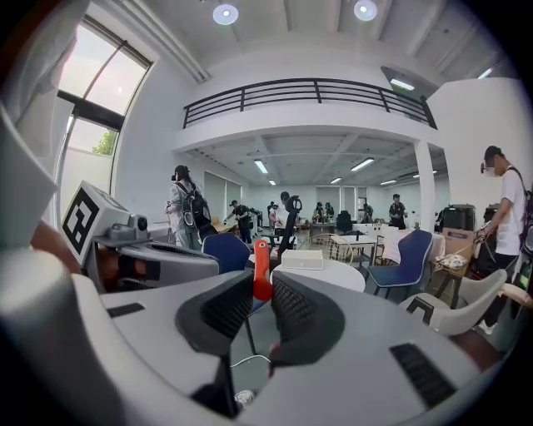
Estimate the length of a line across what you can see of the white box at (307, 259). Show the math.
Real span: about 24.1 cm
Opposite edges: (281, 259), (322, 260)
Span in the image = sqrt((322 - 281)^2 + (260 - 259)^2) = 41 px
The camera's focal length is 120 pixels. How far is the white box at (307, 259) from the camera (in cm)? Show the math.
Depth = focal length * real span / span in the image = 120 * 24.1 / 41 = 70.5 cm
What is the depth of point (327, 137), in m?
2.512
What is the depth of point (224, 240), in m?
1.015
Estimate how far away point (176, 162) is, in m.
2.503
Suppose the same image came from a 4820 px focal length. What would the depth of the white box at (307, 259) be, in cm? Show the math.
Depth = focal length * real span / span in the image = 4820 * 24.1 / 41 = 2833.2 cm
